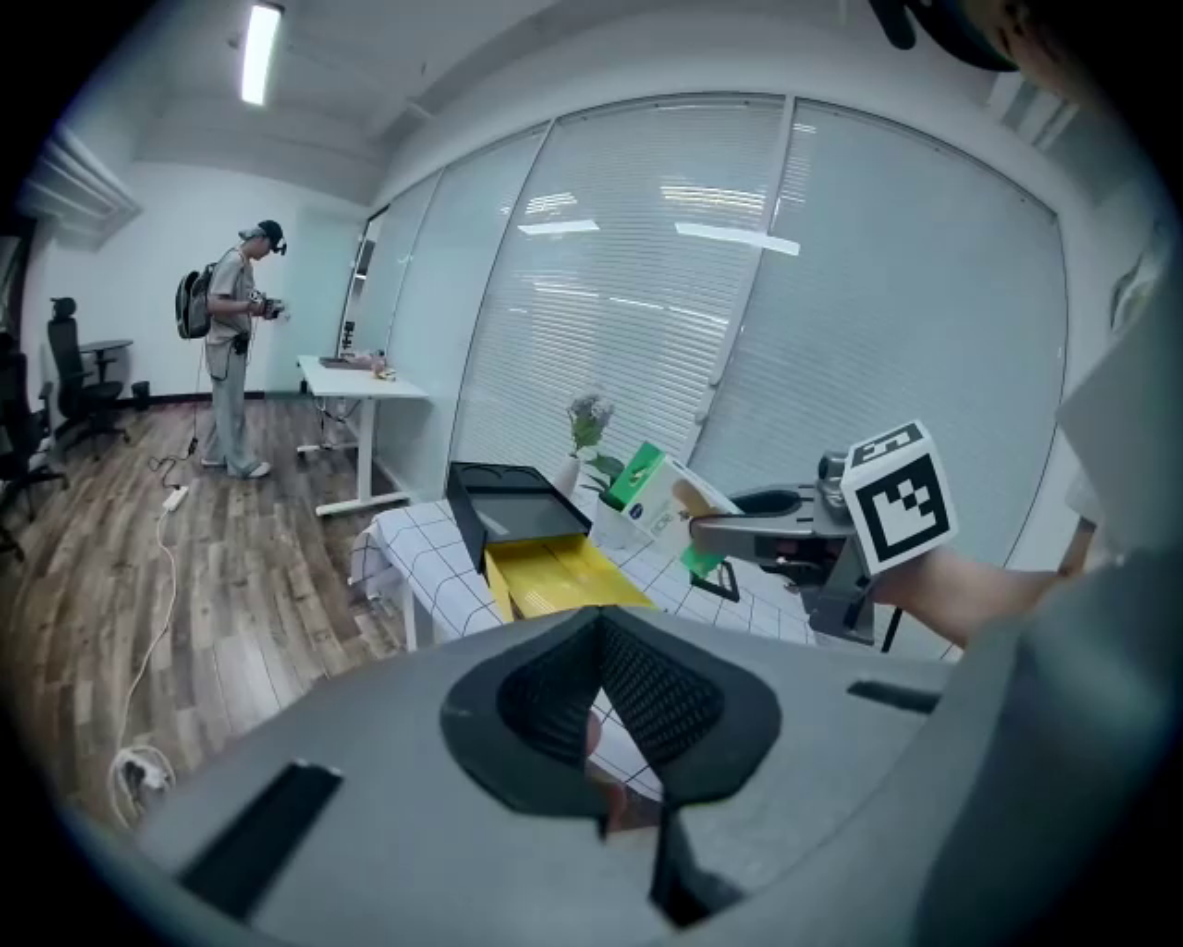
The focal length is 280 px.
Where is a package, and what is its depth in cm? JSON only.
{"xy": [658, 494], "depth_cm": 24.8}
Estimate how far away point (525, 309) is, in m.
1.023
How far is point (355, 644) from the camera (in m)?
0.760
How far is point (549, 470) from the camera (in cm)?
104.8
